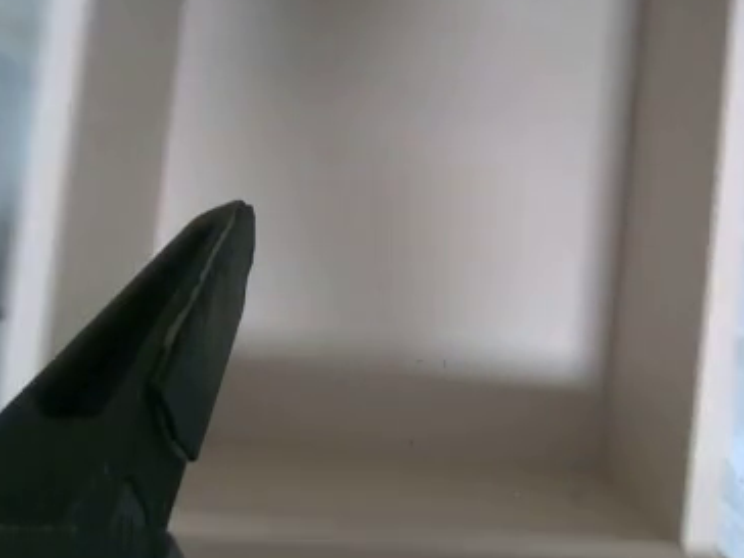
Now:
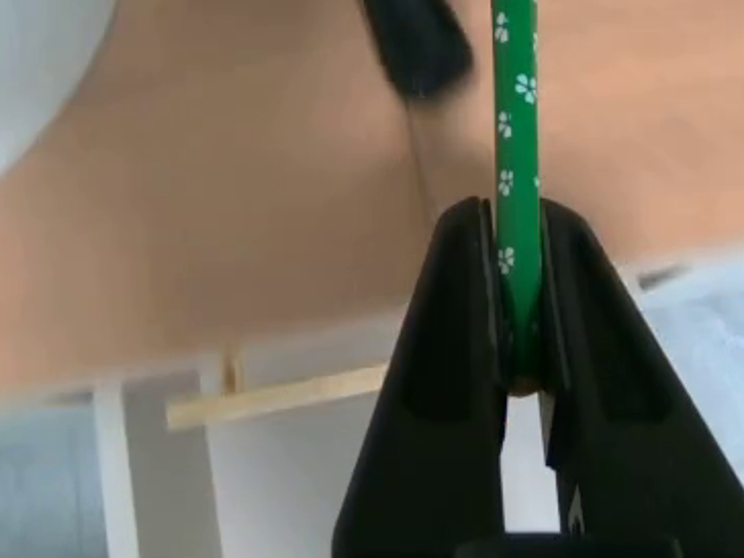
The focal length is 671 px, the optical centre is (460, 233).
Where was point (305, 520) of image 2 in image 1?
[263, 174]
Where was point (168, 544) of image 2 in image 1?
[105, 108]
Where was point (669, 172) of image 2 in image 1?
out of view
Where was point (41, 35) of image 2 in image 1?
out of view
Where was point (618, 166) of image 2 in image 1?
out of view
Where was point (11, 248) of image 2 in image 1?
out of view
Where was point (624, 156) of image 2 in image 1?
out of view
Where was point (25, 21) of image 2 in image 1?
out of view
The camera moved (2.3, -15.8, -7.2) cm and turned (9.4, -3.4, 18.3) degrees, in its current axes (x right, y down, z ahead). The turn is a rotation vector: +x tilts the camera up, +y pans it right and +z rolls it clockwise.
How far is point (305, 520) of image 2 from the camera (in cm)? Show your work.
Same point in image 1: (263, 174)
Lens distortion: small
Corrected for the turn = (263, 174) rotated by (-9.4, 3.4, -18.3) degrees = (313, 341)
Disparity in y = 341 - 520 = -179 px
Pixels from centre = 341 - 233 = 108 px
Depth = (focal length · move down - pixels from centre · move ahead) / disparity = (671 · (-15.8) - 108 · (-7.2)) / (-179) = (-10601.8 - (-777.6)) / (-179) = -9824.2 / (-179) = 54.9 cm
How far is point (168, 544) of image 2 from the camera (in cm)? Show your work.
Same point in image 1: (105, 108)
Lens distortion: small
Corrected for the turn = (105, 108) rotated by (-9.4, 3.4, -18.3) degrees = (152, 327)
Disparity in y = 327 - 544 = -217 px
Pixels from centre = 327 - 233 = 94 px
Depth = (focal length · move down - pixels from centre · move ahead) / disparity = (671 · (-15.8) - 94 · (-7.2)) / (-217) = (-10601.8 - (-676.8)) / (-217) = -9925 / (-217) = 45.7 cm
